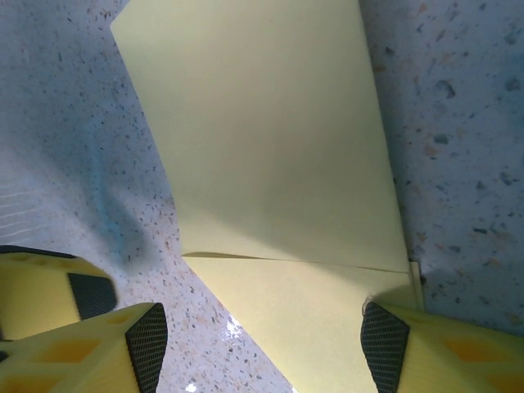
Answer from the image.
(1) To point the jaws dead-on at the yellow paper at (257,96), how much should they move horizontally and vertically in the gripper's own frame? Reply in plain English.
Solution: To line the gripper up with the yellow paper at (257,96) in its own frame, it should move 3 mm to the left and 57 mm up.
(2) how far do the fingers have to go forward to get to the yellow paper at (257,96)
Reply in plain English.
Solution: Along the tool axis, the yellow paper at (257,96) sits beyond the tool tip by 34 mm.
